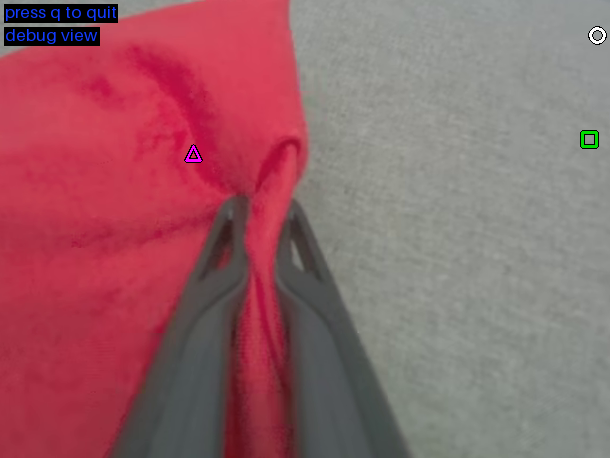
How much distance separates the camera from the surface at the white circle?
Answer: 8.4 inches
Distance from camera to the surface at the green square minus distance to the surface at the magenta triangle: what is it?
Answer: 1.7 inches
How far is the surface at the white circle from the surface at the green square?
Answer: 2.9 inches
